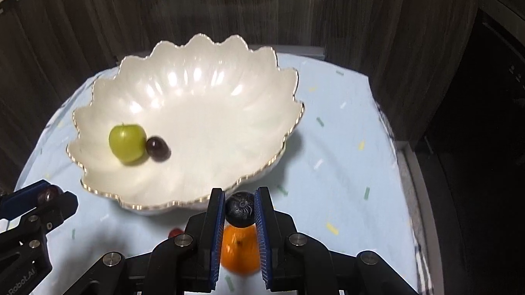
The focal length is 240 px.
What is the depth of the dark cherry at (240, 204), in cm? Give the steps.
Physical span ≈ 2.0 cm
Opposite edges: (240, 191), (240, 228)
Span in pixels = 228 - 191 = 37 px
Depth = focal length · physical span / span in pixels = 240 · 2.0 / 37 = 13.0 cm
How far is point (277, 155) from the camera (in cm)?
19.0
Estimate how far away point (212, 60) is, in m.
0.349
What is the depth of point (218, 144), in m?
0.285
